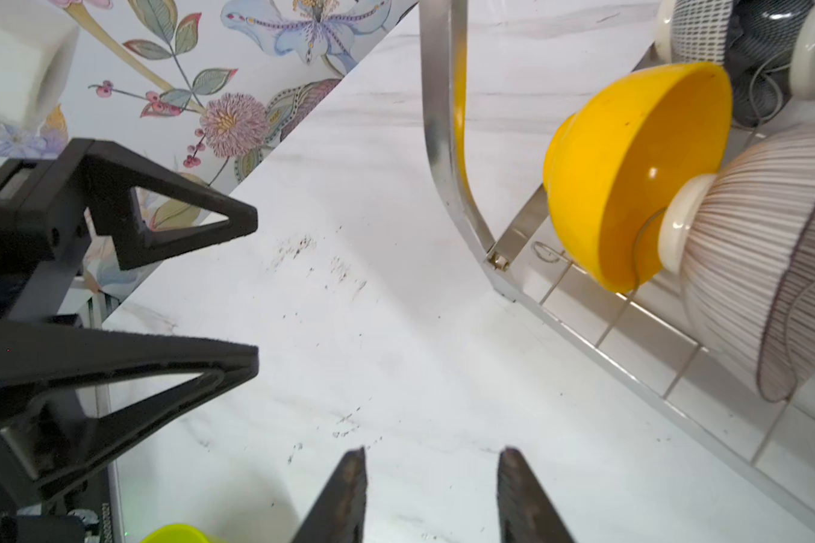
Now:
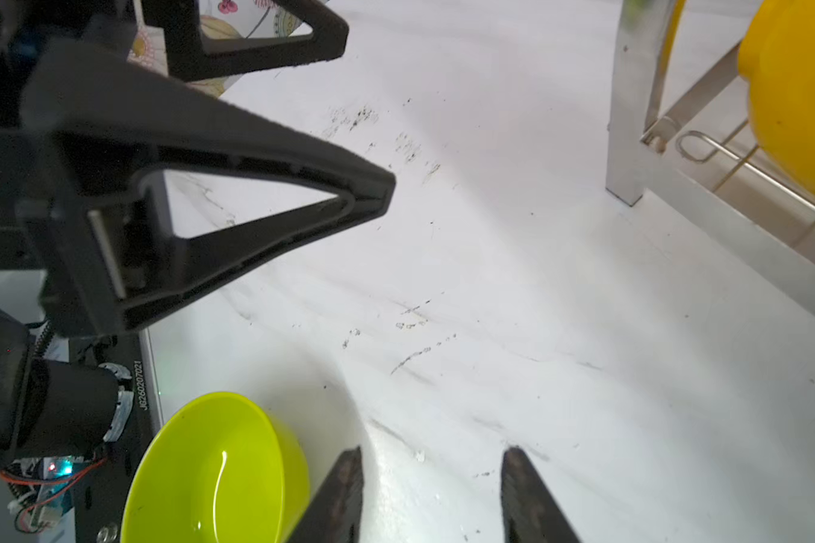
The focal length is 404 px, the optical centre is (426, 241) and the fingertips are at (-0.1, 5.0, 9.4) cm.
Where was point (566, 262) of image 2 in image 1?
[467, 357]
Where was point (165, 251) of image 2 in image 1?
[74, 434]
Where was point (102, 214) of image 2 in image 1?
[11, 428]
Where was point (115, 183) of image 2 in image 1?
[19, 407]
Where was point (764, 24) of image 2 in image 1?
[548, 170]
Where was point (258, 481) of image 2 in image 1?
out of view
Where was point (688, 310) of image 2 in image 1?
[560, 389]
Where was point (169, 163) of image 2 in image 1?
[58, 387]
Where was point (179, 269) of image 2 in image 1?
[86, 447]
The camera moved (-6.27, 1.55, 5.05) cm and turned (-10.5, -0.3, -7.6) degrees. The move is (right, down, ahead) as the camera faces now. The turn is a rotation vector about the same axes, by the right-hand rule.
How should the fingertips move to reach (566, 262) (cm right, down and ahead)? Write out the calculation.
Same point in image 1: (467, 357)
Lens distortion: small
With the camera's turn undone = (467, 357) rotated by (10.5, 0.3, 7.6) degrees = (457, 285)
Disparity in x = 457 - 566 = -109 px
Pixels from centre = 457 - 426 = 31 px
Depth = (focal length * move right - pixels from centre * move ahead) / disparity = (404 * (-6.27) - 31 * 5.05) / (-109) = (-2533.08 - 156.55) / (-109) = -2689.63 / (-109) = 24.7 cm
Right of the camera = (x - centre x) * depth / focal length = (566 - 426) * 24.7 / 404 = 8.6 cm
Down from the camera = (y - centre y) * depth / focal length = (262 - 241) * 24.7 / 404 = 1.3 cm
From the fingertips = (right, down, depth) - fingertips = (8.6, 1.3, 24.7) - (-0.1, 5.0, 9.4) = (8.7, -3.7, 15.3) cm
Between the fingers? no
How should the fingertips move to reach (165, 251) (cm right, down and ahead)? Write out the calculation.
Same point in image 1: (74, 434)
Lens distortion: small
With the camera's turn undone = (74, 434) rotated by (10.5, 0.3, 7.6) degrees = (81, 305)
Disparity in x = 81 - 165 = -84 px
Pixels from centre = 81 - 426 = -345 px
Depth = (focal length * move right - pixels from centre * move ahead) / disparity = (404 * (-6.27) - (-345) * 5.05) / (-84) = (-2533.08 - (-1742.25)) / (-84) = -790.83 / (-84) = 9.4 cm
Right of the camera = (x - centre x) * depth / focal length = (165 - 426) * 9.4 / 404 = -6.1 cm
Down from the camera = (y - centre y) * depth / focal length = (251 - 241) * 9.4 / 404 = 0.2 cm
From the fingertips = (right, down, depth) - fingertips = (-6.1, 0.2, 9.4) - (-0.1, 5.0, 9.4) = (-6.0, -4.8, 0.0) cm
Between the fingers? no
